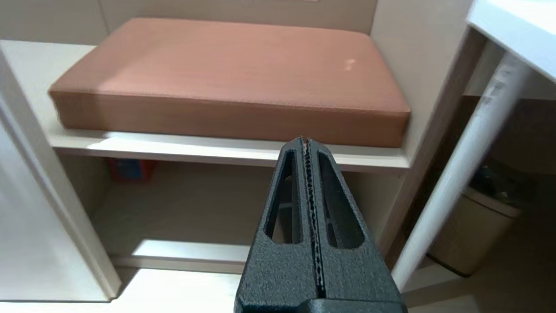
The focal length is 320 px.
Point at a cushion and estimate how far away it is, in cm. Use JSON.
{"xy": [233, 71], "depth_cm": 65.6}
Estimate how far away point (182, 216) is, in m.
0.935
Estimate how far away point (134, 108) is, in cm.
60.0
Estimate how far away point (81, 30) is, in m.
0.941
